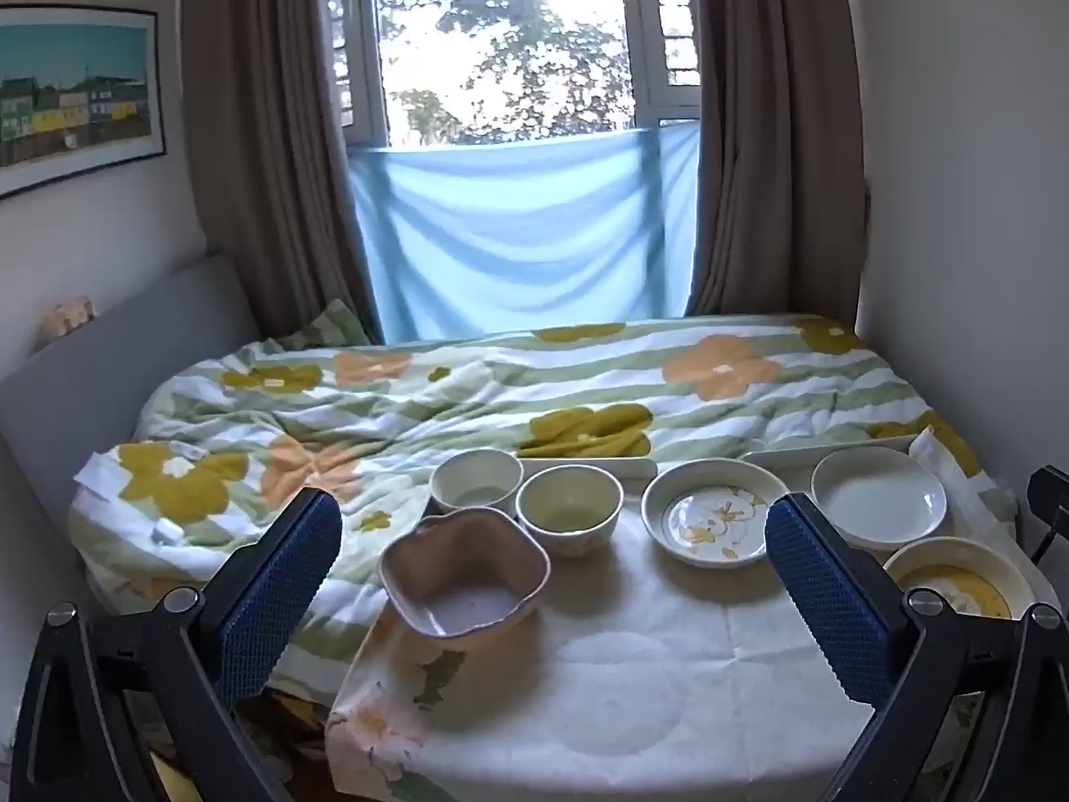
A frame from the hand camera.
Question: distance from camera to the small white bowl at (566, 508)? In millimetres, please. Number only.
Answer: 585

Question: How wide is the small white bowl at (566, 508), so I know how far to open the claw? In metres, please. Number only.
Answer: 0.119

